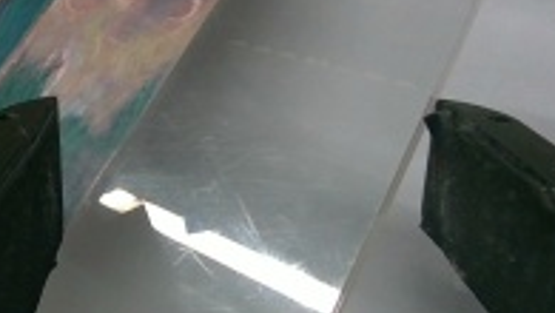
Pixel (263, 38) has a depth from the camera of 16 cm.
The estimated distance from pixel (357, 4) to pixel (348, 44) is 1 cm.
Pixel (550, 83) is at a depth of 13 cm.
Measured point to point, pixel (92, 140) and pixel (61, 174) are 2 cm apart.
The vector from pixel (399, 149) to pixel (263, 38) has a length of 5 cm.
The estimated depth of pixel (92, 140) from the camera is 11 cm.
